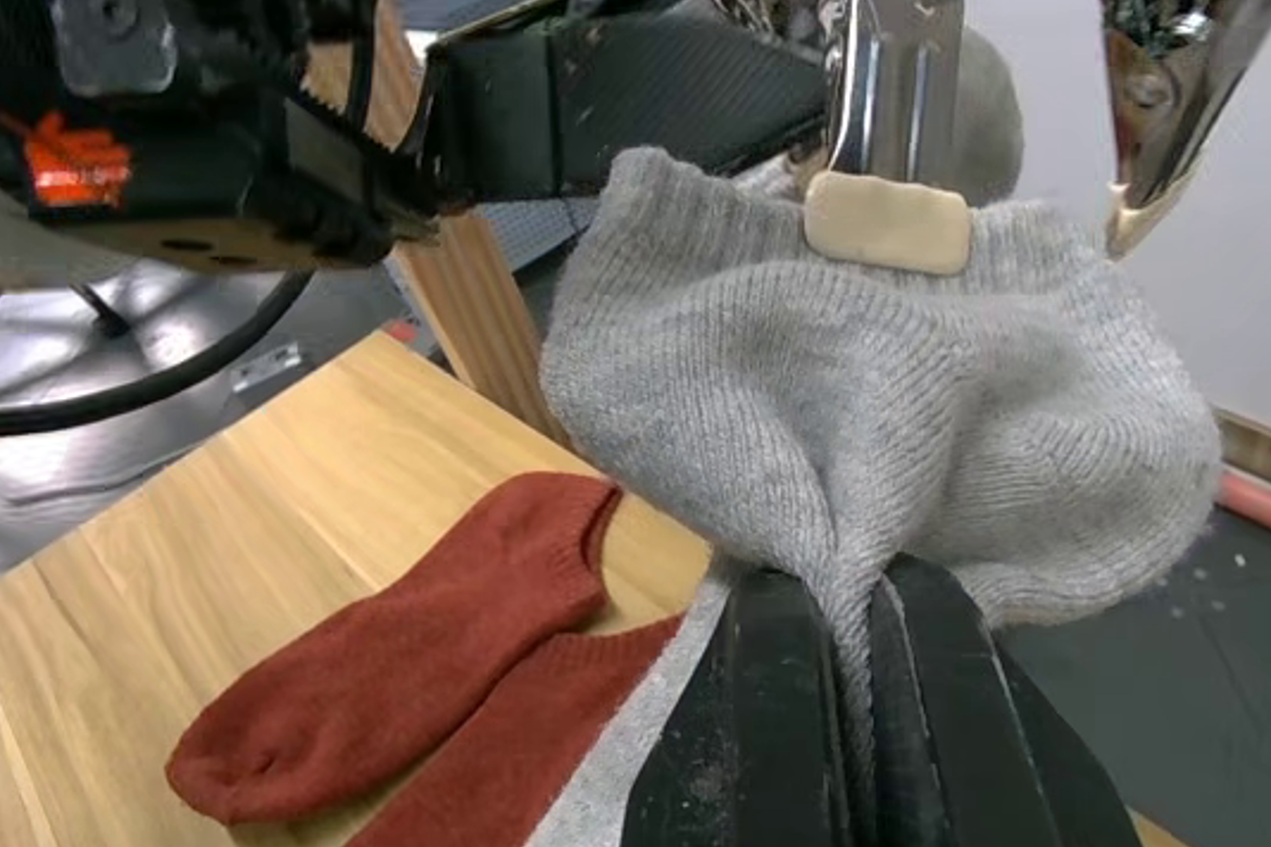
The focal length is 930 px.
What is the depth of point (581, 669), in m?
0.332
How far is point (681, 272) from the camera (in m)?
0.109
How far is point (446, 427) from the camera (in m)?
0.456
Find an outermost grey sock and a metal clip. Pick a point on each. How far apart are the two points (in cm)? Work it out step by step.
Outermost grey sock: at (998, 424), depth ≈ 10.6 cm
Metal clip: at (903, 20), depth ≈ 11.1 cm
Gap in the image plane ≈ 5.0 cm
Depth gap = 11.1 − 10.6 = 0.5 cm
Total distance = √(gap in the image plane² + depth gap²) = √(5.0² + 0.5²) = 5.0 cm
